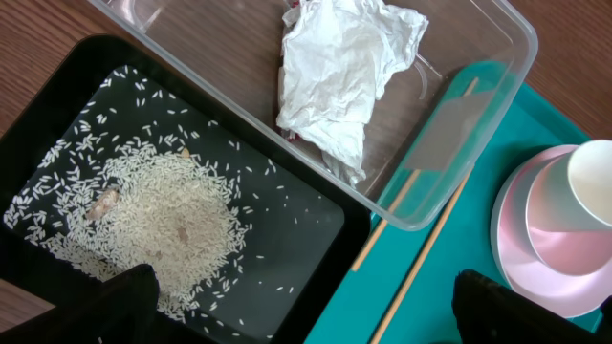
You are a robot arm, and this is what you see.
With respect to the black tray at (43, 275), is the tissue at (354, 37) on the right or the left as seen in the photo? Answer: right
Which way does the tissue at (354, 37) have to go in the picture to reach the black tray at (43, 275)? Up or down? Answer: down
